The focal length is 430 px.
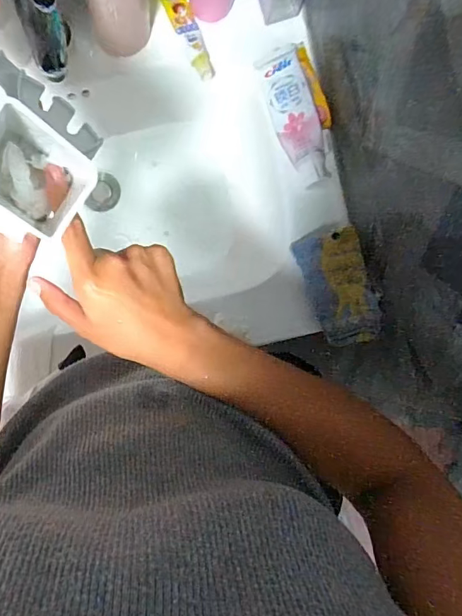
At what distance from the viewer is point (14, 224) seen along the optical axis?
228 mm

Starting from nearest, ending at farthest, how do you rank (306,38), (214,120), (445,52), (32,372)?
(445,52), (32,372), (306,38), (214,120)

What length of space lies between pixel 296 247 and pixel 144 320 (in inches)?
10.72

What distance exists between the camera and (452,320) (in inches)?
16.36

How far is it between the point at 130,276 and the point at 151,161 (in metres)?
0.403

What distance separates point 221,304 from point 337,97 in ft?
0.885

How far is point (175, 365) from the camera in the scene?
32.5cm

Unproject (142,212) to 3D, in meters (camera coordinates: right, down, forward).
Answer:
(-0.137, -0.144, 0.665)

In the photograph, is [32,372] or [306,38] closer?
[32,372]

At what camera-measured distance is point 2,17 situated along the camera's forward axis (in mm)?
451

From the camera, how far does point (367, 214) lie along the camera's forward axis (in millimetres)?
523

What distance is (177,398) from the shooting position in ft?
1.077

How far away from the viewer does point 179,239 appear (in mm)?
660

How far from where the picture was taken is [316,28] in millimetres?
556

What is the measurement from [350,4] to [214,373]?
40.9 centimetres

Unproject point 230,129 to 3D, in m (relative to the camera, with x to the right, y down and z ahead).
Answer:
(-0.006, -0.247, 0.639)

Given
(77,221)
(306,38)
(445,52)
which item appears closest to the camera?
(77,221)

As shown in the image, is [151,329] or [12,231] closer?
[12,231]

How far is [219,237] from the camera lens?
0.653m

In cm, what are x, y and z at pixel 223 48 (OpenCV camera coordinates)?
(-1.5, -33.6, 60.5)

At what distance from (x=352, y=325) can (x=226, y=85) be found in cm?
37.0

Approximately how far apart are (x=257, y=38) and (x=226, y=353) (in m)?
0.450
